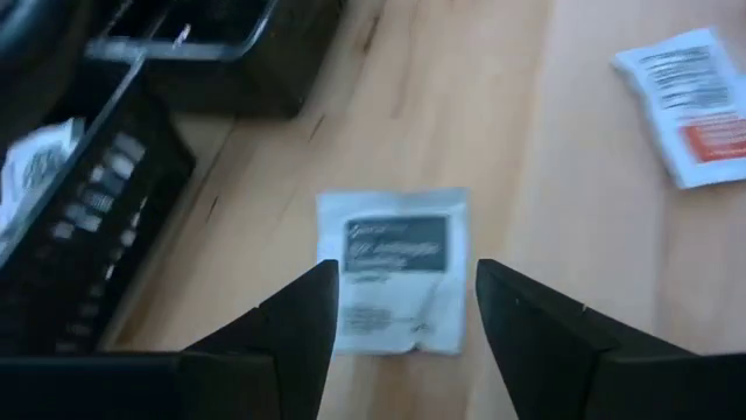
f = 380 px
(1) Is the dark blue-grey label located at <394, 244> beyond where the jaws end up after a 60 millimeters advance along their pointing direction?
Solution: nope
